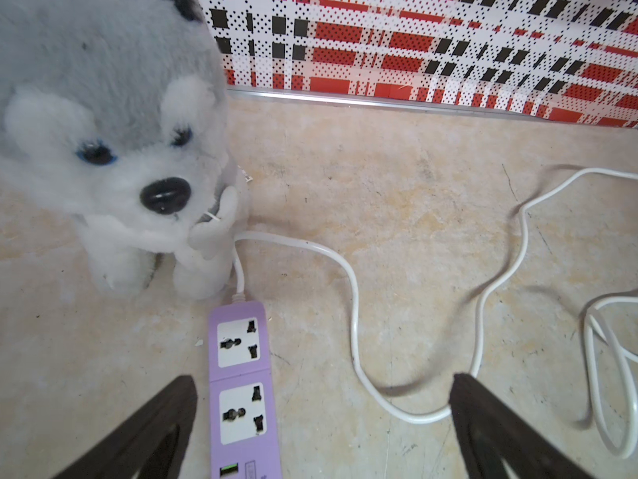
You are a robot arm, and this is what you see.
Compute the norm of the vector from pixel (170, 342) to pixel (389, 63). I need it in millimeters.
About 480 mm
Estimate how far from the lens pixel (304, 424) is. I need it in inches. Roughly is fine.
About 10 in
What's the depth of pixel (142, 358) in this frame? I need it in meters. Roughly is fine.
About 0.24 m
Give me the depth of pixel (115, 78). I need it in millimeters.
About 103 mm
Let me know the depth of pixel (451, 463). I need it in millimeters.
About 246 mm
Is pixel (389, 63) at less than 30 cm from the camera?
No
